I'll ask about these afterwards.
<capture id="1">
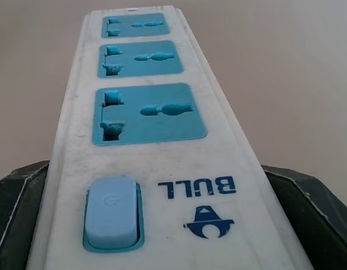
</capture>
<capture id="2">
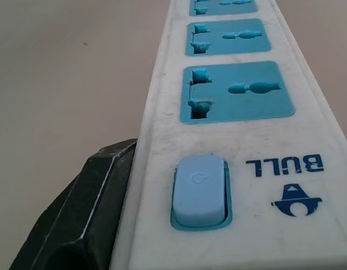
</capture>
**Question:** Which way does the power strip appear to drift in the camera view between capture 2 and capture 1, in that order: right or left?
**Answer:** Left.

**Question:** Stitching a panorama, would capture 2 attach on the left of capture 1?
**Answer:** Yes.

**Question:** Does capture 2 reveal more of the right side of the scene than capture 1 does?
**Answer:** No.

